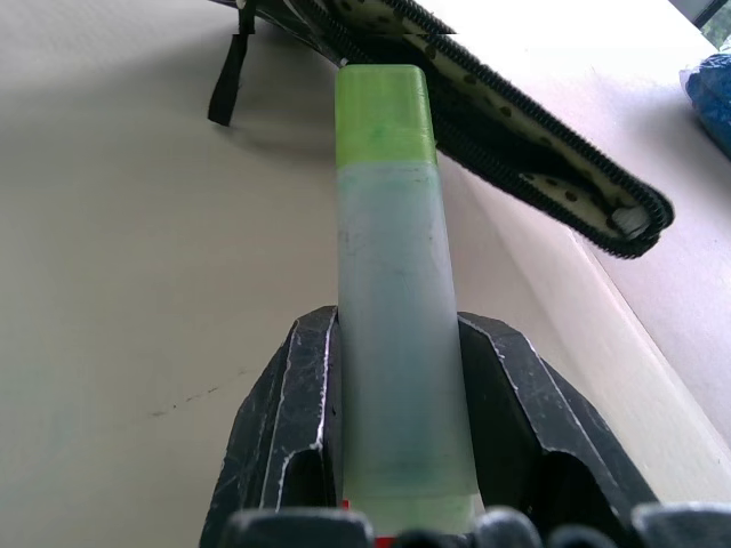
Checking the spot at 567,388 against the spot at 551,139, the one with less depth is the spot at 567,388.
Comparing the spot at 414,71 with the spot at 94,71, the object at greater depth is the spot at 94,71.
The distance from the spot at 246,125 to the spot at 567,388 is 7.0 in.
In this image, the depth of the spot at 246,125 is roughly 7.9 in.
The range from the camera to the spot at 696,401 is 8.5 in.
